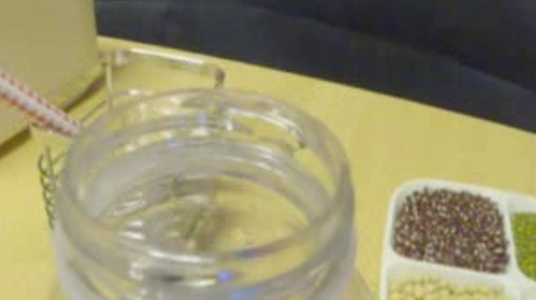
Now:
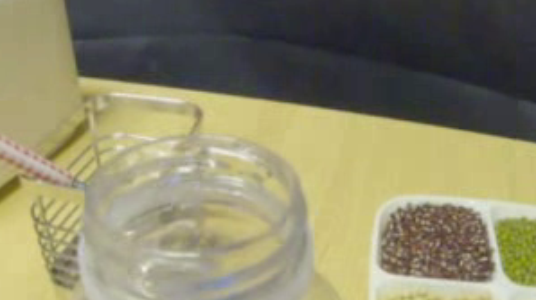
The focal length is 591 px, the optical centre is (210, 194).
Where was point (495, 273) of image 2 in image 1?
[509, 266]
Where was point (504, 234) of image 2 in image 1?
[520, 227]
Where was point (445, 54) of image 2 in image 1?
[469, 43]
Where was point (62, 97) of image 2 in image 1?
[79, 52]
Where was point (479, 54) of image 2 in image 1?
[503, 46]
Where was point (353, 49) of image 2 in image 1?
[376, 31]
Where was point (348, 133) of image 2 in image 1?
[367, 113]
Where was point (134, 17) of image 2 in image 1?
out of view
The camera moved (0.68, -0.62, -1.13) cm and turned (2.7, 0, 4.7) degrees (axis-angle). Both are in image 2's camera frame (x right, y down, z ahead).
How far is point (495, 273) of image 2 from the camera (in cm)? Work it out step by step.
Match in image 1: (509, 266)
Lens distortion: too large to triangulate
Estimated depth ≈ 29.7 cm
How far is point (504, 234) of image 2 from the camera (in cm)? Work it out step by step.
Match in image 1: (520, 227)
Lens distortion: too large to triangulate
Estimated depth ≈ 32.7 cm
